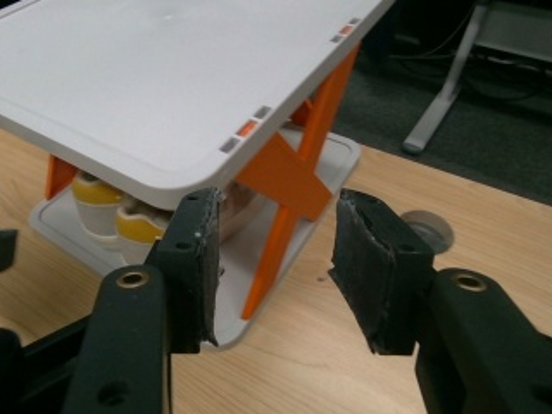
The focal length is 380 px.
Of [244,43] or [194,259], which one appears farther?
[244,43]

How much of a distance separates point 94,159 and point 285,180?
0.115 m

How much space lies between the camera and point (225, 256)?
1.027 ft

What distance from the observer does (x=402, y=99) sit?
63.15 inches

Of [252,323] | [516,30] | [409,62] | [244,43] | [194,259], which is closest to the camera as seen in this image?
[194,259]

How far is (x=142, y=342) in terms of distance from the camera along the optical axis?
0.054 meters

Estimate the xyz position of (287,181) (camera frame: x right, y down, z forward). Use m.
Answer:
(0.006, -0.016, 0.236)

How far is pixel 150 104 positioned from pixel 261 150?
6.0 centimetres

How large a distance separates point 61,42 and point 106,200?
113mm

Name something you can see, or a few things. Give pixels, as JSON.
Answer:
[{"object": "round grommet", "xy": [428, 230]}]

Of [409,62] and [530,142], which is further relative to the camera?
[409,62]

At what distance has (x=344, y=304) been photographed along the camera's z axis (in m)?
0.297

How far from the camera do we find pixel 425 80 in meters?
1.689

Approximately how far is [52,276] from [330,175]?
0.273 metres

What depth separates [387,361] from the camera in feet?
0.882

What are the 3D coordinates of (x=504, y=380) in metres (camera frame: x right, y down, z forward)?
(0.030, 0.023, 0.051)

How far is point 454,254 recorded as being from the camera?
32.8 cm

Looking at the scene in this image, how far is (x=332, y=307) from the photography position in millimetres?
294
